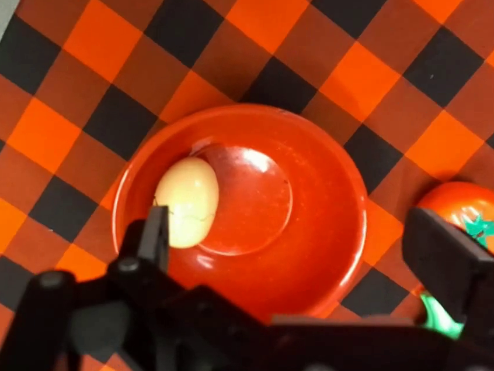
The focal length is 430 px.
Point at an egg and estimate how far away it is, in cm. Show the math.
Pixel: (190, 196)
Edges: (174, 164), (204, 238)
Size in the image = √((204 − 174)² + (238 − 164)²) = 80 px
Real size ≈ 5.6 cm
Distance = focal length × real size ÷ size in the image = 430 × 5.6 ÷ 80 = 30.1 cm
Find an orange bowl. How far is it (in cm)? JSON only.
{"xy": [319, 196], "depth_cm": 30.5}
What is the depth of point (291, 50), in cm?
29.4
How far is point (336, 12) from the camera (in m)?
0.286
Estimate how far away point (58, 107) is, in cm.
31.5
